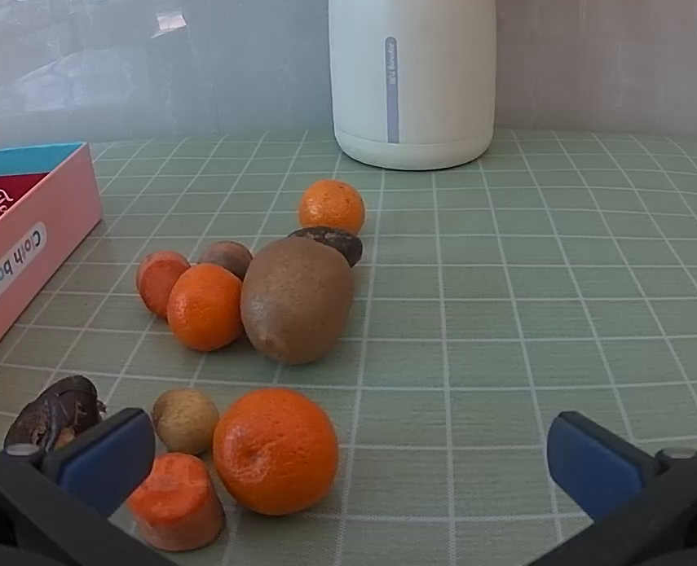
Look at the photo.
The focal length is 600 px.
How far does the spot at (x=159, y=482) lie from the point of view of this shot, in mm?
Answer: About 180 mm from the camera.
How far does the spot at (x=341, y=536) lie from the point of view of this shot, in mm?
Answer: About 185 mm from the camera.
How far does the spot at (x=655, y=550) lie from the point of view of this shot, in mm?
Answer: About 64 mm from the camera.
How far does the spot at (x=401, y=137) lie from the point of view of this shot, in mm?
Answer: About 417 mm from the camera.
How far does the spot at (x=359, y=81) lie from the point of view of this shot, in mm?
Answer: About 414 mm from the camera.
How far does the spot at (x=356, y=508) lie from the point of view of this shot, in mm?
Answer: About 195 mm from the camera.
